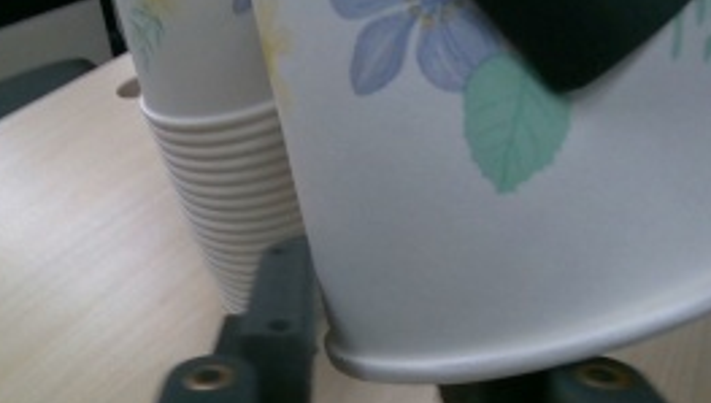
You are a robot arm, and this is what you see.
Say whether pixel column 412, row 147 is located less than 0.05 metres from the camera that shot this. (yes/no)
No

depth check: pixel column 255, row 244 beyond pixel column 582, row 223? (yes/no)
Yes

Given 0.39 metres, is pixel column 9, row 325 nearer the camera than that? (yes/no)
Yes

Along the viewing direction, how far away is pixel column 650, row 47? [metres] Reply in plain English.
Roughly 0.069 metres.

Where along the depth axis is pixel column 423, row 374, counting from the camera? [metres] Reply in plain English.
Looks like 0.079 metres.

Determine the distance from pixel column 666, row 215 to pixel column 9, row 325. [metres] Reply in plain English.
Approximately 0.299 metres.

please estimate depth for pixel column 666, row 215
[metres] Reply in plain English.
0.069 metres or so.

